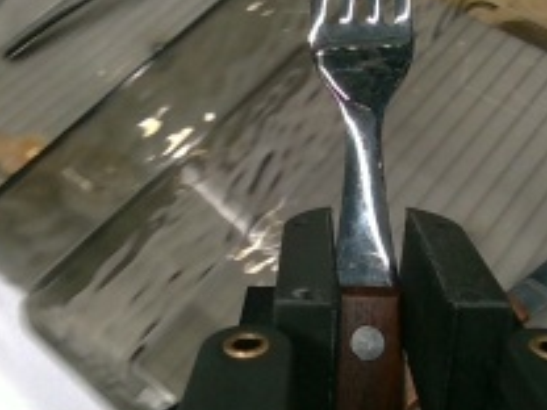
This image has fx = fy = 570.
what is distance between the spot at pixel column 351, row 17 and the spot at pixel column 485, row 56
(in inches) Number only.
7.4

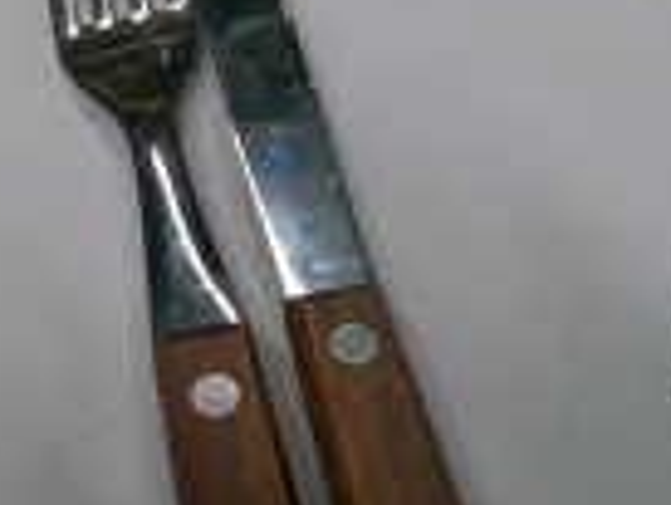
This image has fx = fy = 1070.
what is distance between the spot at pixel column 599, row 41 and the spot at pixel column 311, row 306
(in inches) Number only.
2.8

